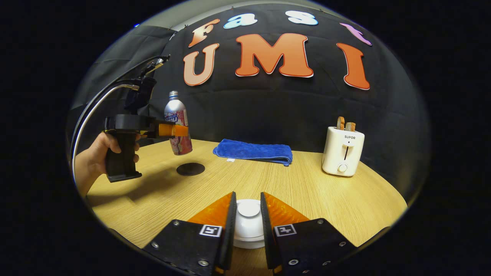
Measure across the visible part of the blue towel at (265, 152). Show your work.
Physical span: about 33.3 cm
Edge pixels: (217, 146), (292, 156)
Apparent span = sqrt((292 - 217)^2 + (156 - 146)^2) = 76 px
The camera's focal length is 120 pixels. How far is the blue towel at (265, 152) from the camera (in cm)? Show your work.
Distance = focal length * physical span / apparent span = 120 * 33.3 / 76 = 52.6 cm
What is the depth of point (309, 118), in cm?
48.2
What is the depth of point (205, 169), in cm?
38.5
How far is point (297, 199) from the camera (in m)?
0.233
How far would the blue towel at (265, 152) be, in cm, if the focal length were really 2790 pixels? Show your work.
Distance = focal length * physical span / apparent span = 2790 * 33.3 / 76 = 1222.5 cm
